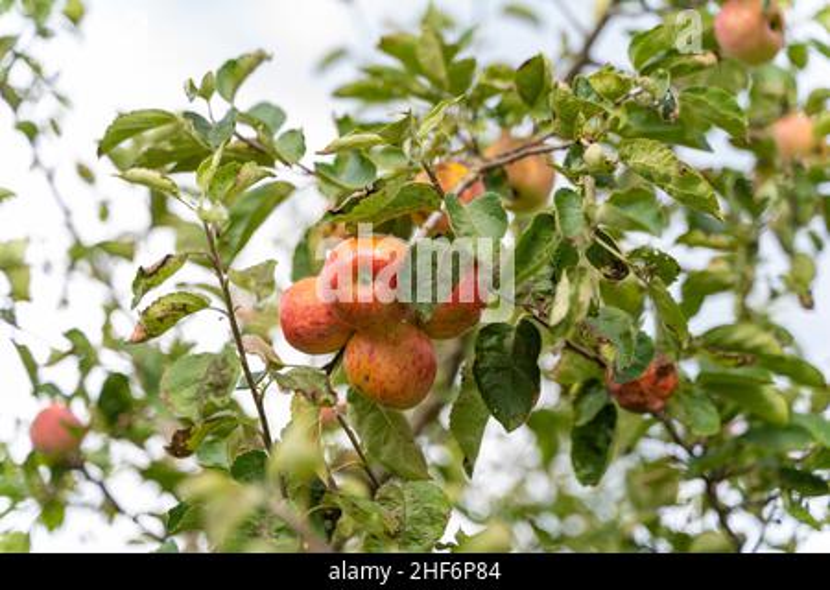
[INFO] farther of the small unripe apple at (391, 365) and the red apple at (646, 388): The red apple.
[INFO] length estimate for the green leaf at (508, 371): 0.07 m.
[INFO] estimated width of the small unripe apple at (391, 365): 0.06 m.
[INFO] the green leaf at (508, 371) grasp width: 0.04 m.
